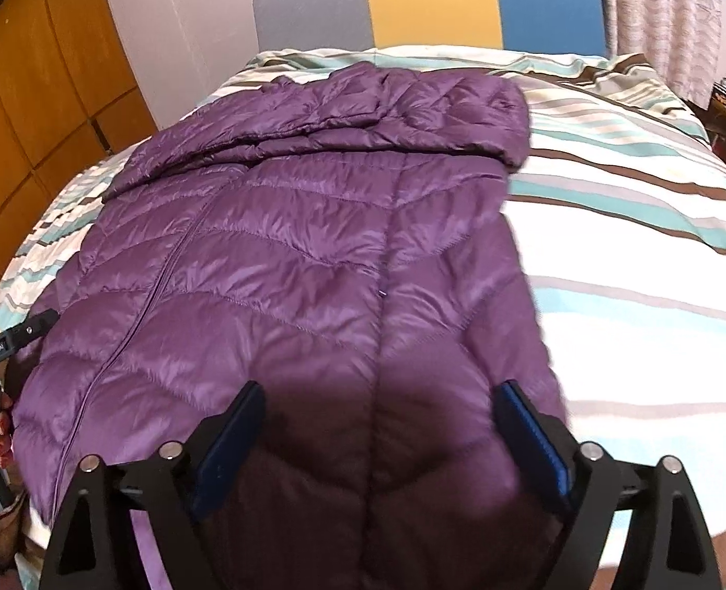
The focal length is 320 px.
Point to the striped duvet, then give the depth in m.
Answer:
[641,263], 0.147 m

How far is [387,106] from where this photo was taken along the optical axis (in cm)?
29.4

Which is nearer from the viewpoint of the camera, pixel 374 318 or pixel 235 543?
pixel 235 543

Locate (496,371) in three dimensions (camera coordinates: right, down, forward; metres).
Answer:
(0.054, 0.031, 0.120)

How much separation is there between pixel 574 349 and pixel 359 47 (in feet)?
3.254

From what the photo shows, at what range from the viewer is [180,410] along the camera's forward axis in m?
0.115

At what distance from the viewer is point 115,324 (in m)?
0.149

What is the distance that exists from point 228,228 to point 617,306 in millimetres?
239

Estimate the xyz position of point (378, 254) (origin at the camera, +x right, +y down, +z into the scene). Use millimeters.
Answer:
(8, -21, 166)

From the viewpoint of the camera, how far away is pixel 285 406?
117 millimetres

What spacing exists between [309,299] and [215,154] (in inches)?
8.80

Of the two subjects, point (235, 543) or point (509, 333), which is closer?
point (235, 543)

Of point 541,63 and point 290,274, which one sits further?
point 541,63

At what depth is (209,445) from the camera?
76 mm

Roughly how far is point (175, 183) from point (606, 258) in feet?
1.202

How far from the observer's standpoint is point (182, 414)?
0.114m

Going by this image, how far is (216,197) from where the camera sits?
228mm

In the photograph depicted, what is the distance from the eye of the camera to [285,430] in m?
0.111
